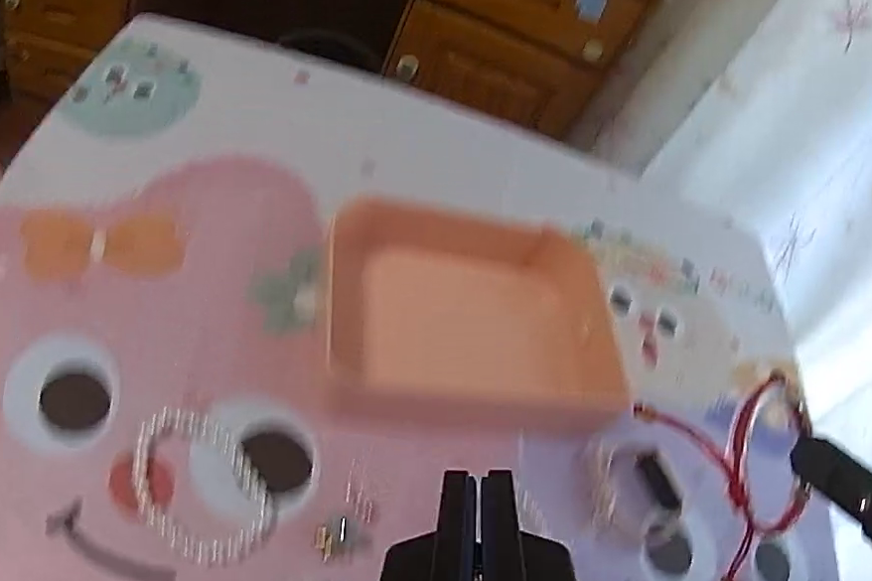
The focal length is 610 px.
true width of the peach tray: 18 cm.
